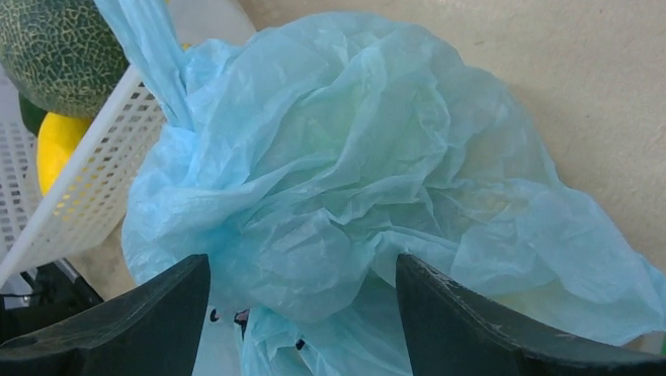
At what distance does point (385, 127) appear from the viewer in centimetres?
14.3

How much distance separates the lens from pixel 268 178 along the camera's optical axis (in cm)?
13.4

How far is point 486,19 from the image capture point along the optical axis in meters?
0.24

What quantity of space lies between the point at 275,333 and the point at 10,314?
1.198 feet

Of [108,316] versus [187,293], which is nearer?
[108,316]

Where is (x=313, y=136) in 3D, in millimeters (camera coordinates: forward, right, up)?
(143, -7, 17)

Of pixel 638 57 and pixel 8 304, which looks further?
pixel 8 304

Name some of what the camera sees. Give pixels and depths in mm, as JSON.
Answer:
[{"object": "netted green melon", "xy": [56, 37], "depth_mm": 301}]

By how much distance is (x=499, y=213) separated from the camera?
0.15 metres

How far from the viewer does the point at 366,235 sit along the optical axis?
145 mm

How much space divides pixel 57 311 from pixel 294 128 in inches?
16.21

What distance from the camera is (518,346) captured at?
2.74 inches

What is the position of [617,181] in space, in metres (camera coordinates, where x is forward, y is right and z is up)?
(0.206, 0.129, 0.003)

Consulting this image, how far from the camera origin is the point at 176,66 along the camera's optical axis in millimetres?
175

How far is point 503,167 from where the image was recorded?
154 millimetres

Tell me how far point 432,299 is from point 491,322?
2.2 centimetres

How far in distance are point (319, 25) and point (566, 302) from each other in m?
0.12
